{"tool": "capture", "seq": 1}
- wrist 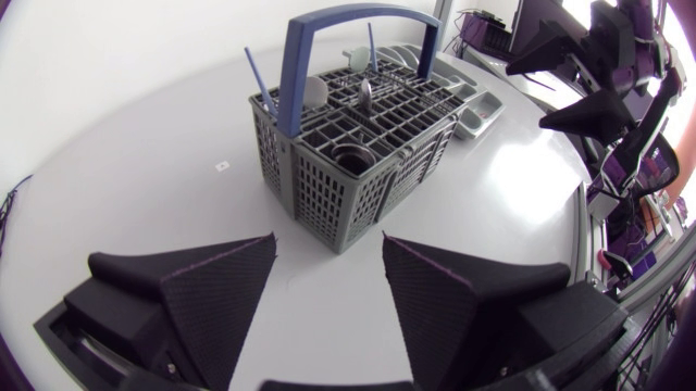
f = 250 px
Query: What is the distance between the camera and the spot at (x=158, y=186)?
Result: 11.0 in
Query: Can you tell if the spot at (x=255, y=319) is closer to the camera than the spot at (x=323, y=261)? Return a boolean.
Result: true
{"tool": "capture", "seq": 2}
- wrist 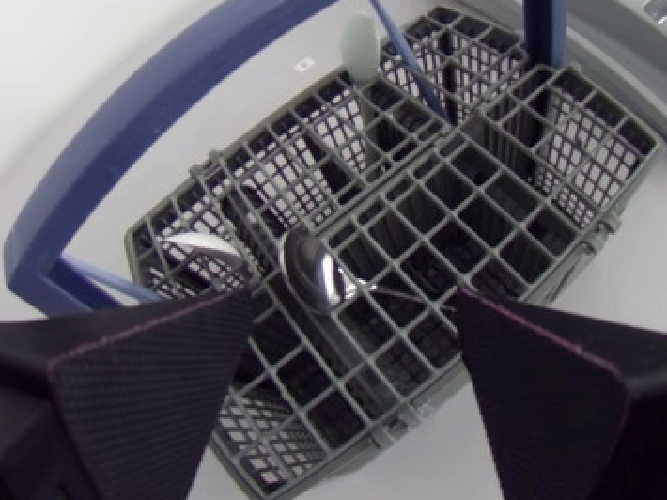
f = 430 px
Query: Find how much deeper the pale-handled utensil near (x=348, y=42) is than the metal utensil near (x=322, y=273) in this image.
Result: 1.5 in
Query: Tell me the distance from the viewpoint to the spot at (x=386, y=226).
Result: 6.4 in
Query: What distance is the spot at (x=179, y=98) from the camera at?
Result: 3.1 in
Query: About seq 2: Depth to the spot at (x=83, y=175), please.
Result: 3.2 in
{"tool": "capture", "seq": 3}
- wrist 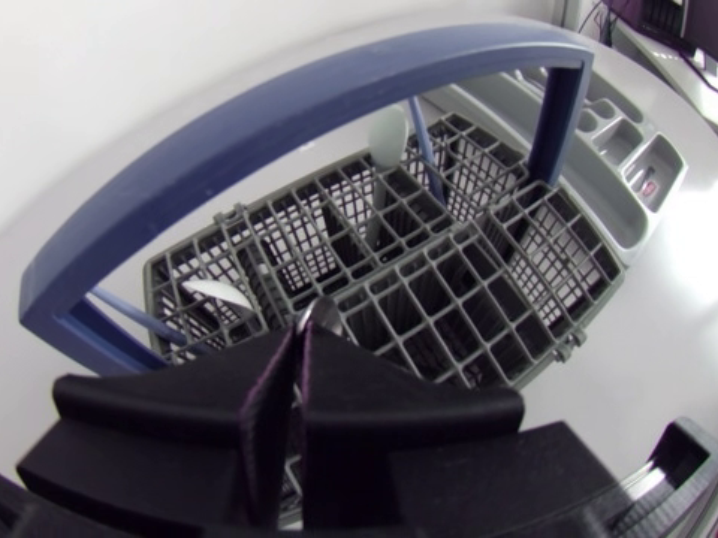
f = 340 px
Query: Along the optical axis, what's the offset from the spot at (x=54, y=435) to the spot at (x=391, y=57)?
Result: 1.2 in
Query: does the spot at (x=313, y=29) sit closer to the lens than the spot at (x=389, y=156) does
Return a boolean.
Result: false
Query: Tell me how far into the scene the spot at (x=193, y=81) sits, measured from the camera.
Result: 18.1 in
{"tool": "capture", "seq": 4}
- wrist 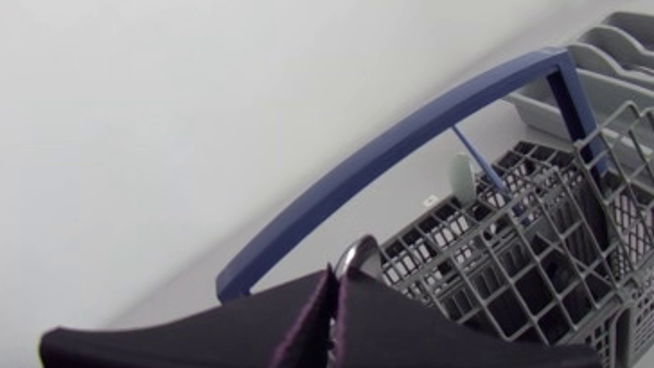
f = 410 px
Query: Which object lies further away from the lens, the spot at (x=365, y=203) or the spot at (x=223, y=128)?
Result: the spot at (x=223, y=128)
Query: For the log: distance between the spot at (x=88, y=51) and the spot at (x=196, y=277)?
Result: 16.7 in
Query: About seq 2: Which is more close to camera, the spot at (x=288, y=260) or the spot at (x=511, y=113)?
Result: the spot at (x=288, y=260)
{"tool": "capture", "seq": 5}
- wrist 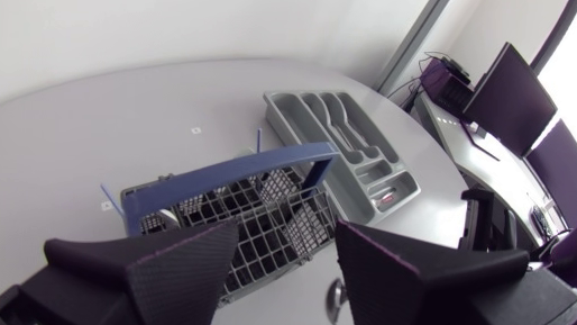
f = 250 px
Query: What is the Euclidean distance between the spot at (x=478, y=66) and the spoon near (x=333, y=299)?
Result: 84.5 in
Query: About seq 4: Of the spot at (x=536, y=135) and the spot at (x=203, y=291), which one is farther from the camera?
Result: the spot at (x=203, y=291)
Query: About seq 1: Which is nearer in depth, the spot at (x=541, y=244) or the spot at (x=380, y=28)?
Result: the spot at (x=541, y=244)
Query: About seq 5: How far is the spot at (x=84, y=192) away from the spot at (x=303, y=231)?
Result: 13.7 in
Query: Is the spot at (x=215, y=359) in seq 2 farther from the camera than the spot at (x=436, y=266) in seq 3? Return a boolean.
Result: false
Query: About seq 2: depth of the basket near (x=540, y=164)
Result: 6.0 in
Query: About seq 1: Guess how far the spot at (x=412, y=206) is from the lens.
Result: 12.0 in
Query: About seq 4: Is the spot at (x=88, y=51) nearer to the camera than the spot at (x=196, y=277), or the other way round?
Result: the spot at (x=88, y=51)
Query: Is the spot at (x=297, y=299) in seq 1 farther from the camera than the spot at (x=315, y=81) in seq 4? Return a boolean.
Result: false
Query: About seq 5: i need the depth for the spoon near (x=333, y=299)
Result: 14.2 in
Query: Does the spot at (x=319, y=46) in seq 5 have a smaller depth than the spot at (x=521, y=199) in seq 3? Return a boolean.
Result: false
